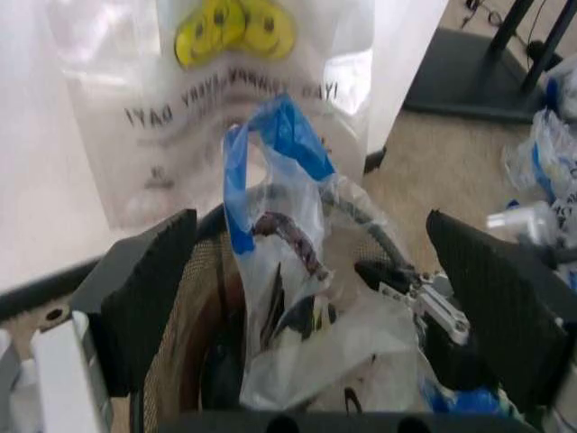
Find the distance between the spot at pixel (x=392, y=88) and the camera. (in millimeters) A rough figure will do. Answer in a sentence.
From the viewpoint of this photo, the spot at pixel (x=392, y=88) is 673 millimeters away.
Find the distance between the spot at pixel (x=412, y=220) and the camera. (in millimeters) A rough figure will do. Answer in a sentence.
From the viewpoint of this photo, the spot at pixel (x=412, y=220) is 785 millimeters away.
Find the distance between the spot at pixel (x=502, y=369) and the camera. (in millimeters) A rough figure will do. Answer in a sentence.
From the viewpoint of this photo, the spot at pixel (x=502, y=369) is 86 millimeters away.
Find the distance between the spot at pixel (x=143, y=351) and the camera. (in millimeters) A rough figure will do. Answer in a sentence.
From the viewpoint of this photo, the spot at pixel (x=143, y=351) is 88 millimeters away.
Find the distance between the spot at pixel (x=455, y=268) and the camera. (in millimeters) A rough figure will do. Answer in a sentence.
From the viewpoint of this photo, the spot at pixel (x=455, y=268) is 106 millimeters away.
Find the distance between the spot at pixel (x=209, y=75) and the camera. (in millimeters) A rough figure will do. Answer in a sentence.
From the viewpoint of this photo, the spot at pixel (x=209, y=75) is 368 millimeters away.
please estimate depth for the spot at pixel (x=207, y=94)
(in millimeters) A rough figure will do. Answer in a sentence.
The range from the camera to the spot at pixel (x=207, y=94) is 380 millimeters.
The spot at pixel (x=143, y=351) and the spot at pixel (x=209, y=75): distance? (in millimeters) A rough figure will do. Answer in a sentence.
The distance separating the spot at pixel (x=143, y=351) and the spot at pixel (x=209, y=75) is roughly 329 millimeters.
